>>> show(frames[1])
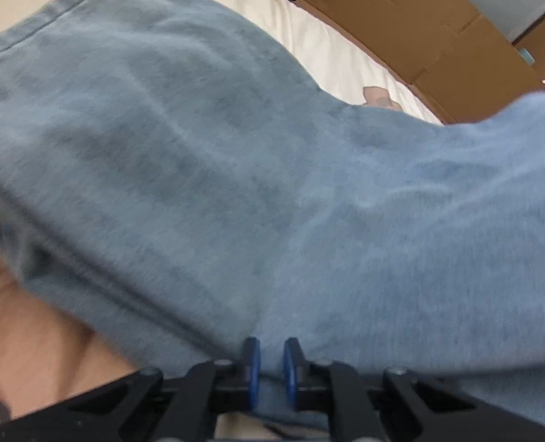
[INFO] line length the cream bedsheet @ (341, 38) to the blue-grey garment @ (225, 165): 0.394 m
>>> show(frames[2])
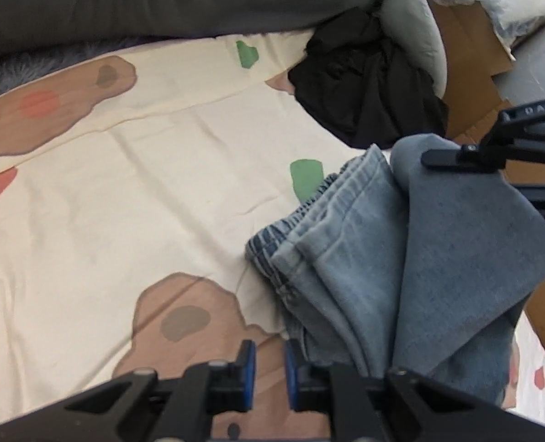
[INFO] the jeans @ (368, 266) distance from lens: 0.224 m
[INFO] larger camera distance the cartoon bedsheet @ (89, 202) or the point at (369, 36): The point at (369, 36)
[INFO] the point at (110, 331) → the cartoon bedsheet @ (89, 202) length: 0.094 m
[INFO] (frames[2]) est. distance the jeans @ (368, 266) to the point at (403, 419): 0.160 m
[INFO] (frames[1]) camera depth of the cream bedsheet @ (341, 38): 0.447 m
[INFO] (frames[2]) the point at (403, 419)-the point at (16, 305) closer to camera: The point at (403, 419)
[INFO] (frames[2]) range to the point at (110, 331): 0.180 m
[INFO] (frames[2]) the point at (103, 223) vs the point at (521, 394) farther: The point at (521, 394)
